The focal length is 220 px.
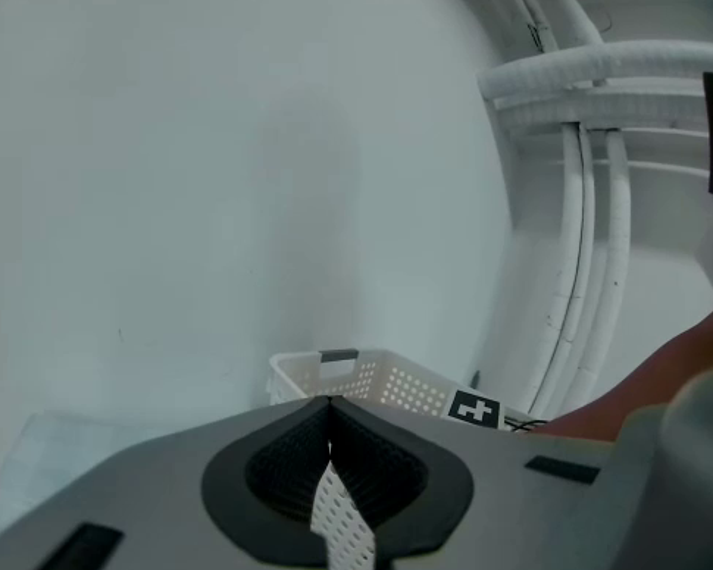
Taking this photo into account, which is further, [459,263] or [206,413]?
[459,263]

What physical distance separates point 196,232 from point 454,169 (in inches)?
26.58

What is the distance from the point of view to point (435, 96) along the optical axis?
0.508 metres

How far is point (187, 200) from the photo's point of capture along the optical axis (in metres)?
0.244

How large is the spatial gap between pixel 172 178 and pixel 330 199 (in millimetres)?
252

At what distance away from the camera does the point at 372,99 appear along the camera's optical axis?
0.391 metres

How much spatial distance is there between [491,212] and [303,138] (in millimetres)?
774

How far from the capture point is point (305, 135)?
0.326 meters

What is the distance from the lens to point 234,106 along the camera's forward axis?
250 mm

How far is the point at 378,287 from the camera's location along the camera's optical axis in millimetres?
487

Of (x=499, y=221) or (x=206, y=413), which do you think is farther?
(x=499, y=221)

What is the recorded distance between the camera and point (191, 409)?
287mm

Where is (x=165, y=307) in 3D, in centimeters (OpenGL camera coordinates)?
(-27.0, -3.3, -24.8)

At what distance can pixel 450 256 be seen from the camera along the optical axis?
64.7 centimetres

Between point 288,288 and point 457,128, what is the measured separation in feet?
2.278

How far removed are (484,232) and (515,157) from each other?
572mm

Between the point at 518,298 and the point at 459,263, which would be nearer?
the point at 459,263

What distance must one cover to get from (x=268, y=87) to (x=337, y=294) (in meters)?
0.387

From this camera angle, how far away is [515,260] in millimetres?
1003

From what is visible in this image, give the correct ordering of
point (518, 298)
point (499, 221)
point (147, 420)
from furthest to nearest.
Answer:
point (518, 298) → point (499, 221) → point (147, 420)

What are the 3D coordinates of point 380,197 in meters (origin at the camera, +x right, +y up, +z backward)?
(0.051, 0.181, -0.445)

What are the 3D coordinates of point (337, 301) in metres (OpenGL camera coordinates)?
(-0.037, -0.033, -0.427)

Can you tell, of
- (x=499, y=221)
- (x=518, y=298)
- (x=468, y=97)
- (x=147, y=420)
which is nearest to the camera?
(x=147, y=420)
